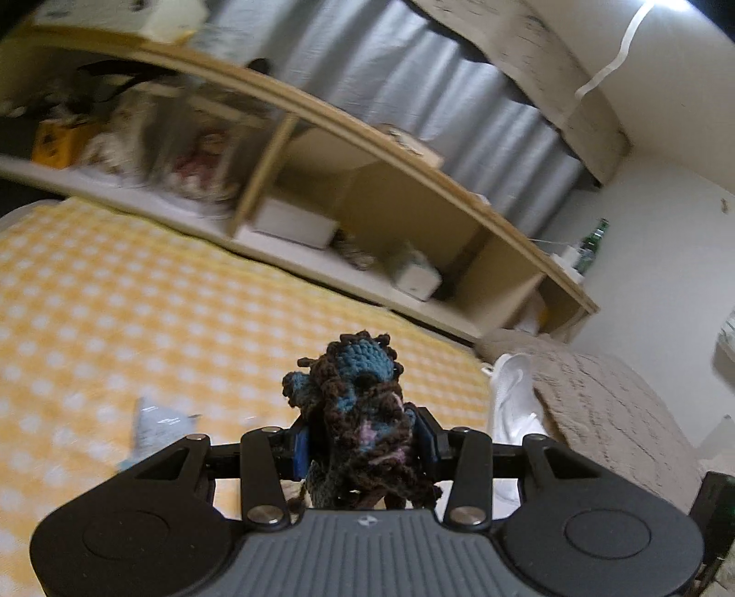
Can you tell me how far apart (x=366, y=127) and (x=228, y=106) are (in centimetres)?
24.6

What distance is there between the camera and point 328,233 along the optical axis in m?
0.725

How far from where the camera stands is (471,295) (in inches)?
39.27

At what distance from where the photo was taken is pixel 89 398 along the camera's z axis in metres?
0.249

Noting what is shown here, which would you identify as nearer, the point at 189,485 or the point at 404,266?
the point at 189,485

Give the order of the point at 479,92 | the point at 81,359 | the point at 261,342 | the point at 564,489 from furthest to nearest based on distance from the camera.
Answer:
the point at 479,92 → the point at 261,342 → the point at 81,359 → the point at 564,489

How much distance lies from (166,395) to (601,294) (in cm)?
120.0

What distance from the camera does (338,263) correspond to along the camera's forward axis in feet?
2.449

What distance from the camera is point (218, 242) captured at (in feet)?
1.829

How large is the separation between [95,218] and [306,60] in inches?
23.50

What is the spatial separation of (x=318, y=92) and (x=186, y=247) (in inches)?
20.14

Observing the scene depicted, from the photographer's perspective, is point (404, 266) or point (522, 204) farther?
point (522, 204)

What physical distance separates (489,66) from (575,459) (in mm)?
1029

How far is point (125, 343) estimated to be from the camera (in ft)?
1.047

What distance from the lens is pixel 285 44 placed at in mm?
586

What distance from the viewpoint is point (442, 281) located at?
96.2 centimetres

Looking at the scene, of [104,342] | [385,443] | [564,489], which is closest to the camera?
[564,489]

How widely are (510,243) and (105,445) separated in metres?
0.798

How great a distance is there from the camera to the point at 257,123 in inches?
19.73

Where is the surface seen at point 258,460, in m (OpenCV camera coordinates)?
(-0.028, 0.033, 0.082)

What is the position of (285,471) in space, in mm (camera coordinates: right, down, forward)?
(-25, 42, 97)

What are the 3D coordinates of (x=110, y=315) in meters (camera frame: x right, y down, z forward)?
(-0.307, -0.022, 0.326)

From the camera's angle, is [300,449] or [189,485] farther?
[300,449]
